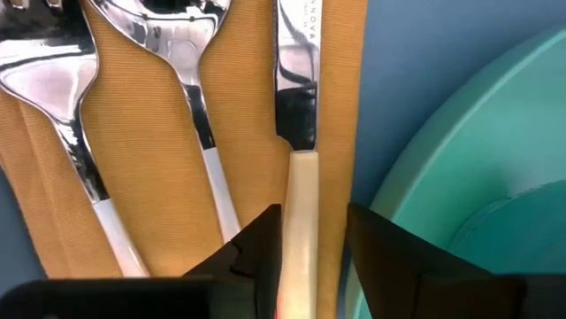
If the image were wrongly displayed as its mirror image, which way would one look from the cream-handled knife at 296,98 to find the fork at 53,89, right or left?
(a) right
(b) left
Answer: (a) right
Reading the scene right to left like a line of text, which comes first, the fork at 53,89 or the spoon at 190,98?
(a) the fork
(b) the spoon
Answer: (b) the spoon
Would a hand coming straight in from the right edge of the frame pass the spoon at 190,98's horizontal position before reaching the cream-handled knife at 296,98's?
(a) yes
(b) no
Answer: (b) no
